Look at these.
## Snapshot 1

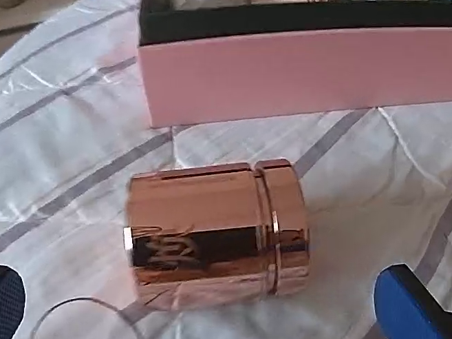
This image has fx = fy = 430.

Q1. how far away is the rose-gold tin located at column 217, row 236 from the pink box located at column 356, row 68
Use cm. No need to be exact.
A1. Between the pink box located at column 356, row 68 and the rose-gold tin located at column 217, row 236, the distance is 12 cm.

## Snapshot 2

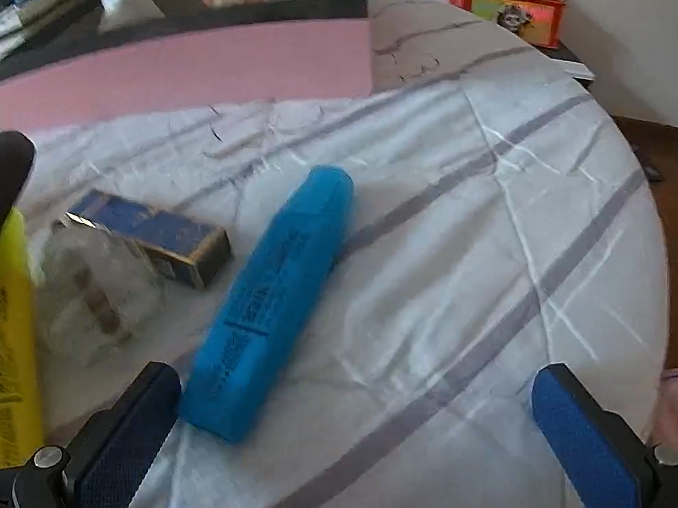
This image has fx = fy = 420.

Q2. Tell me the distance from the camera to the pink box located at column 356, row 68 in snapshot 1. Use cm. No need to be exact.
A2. Along the camera's viewing axis, the pink box located at column 356, row 68 in snapshot 1 is 18 cm out.

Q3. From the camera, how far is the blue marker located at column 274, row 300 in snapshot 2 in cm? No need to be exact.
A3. The distance between the lens and the blue marker located at column 274, row 300 in snapshot 2 is 11 cm.

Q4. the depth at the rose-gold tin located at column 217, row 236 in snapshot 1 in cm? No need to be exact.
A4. The rose-gold tin located at column 217, row 236 in snapshot 1 is at a depth of 11 cm.

